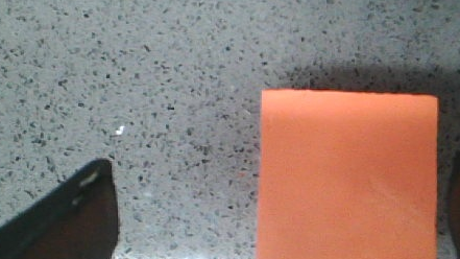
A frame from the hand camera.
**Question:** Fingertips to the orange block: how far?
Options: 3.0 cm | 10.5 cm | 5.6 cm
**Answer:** 5.6 cm

